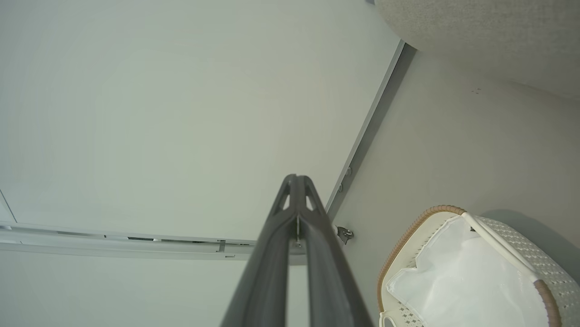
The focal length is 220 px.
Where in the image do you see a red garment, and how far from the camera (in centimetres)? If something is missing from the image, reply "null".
null
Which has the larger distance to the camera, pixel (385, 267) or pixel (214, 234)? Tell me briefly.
Pixel (214, 234) is further.
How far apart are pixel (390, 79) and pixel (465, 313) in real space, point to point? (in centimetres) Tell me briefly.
Around 67.7 centimeters, point to point.
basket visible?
yes
